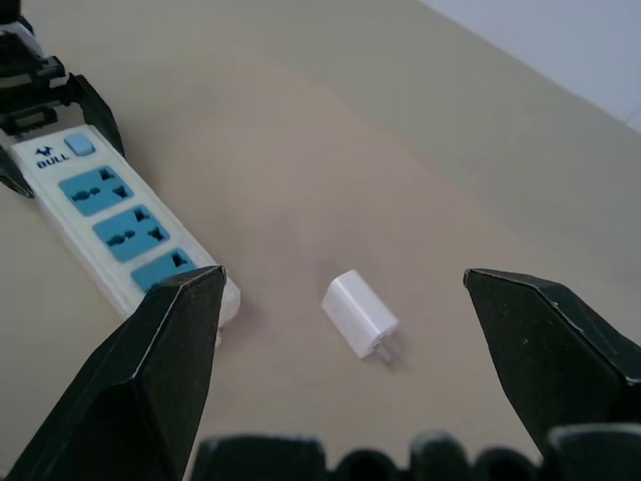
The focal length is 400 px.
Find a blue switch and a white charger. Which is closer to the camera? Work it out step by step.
Blue switch: pixel (81, 145), depth ≈ 26.8 cm
White charger: pixel (357, 311), depth ≈ 23.8 cm
Compare the depths: 23.8 < 26.8
Answer: white charger
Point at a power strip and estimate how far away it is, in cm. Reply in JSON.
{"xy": [112, 220], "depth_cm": 24.2}
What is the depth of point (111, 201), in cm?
25.1
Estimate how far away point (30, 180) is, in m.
0.249
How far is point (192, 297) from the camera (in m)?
0.079
